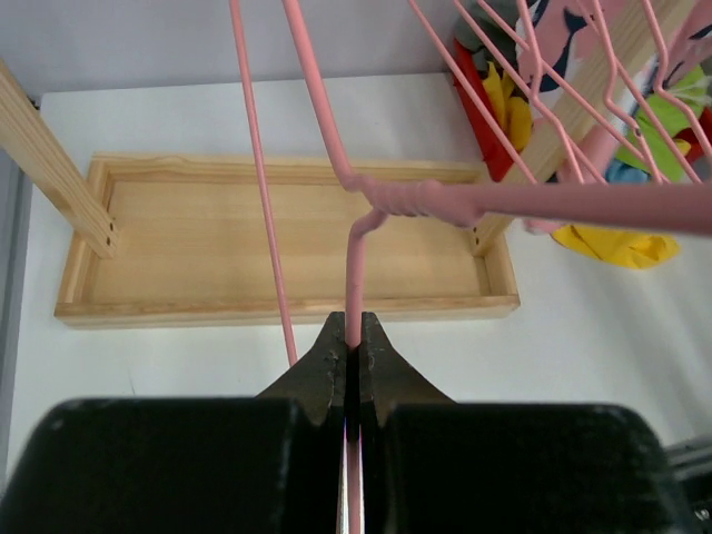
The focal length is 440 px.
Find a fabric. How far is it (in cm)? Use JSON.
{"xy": [619, 247], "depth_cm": 68.3}
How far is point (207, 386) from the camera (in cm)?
53.0
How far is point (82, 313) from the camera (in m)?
0.503
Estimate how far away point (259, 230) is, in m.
0.621
